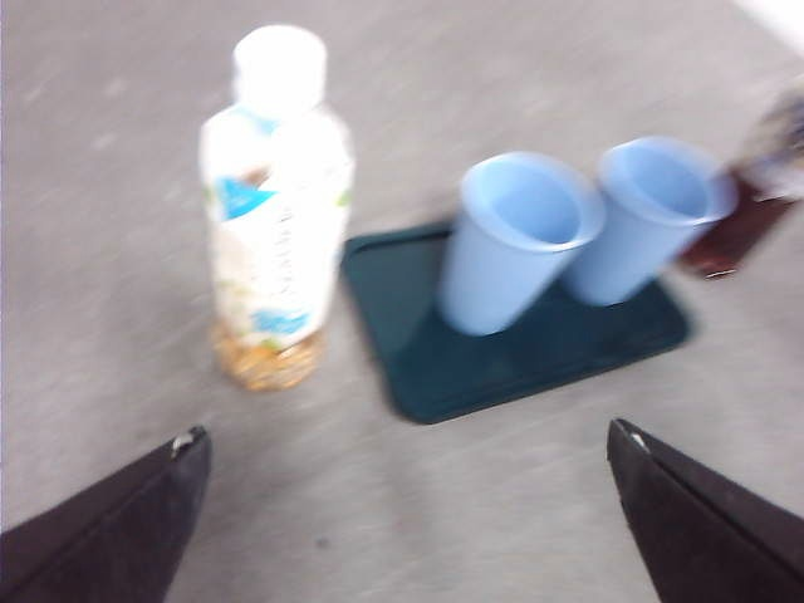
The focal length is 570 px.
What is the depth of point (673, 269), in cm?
51.9
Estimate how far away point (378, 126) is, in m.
0.560
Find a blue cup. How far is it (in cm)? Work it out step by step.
Pixel: (532, 212)
Endpoints: (462, 201), (549, 282)
Apparent span = sqrt((549 - 462)^2 + (282 - 201)^2) = 119 px
Physical span ≈ 7.9 cm
Depth = focal length * physical span / apparent span = 570 * 7.9 / 119 = 37.8 cm
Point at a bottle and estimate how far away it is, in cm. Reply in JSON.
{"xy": [278, 162], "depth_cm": 22.9}
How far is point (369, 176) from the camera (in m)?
0.513
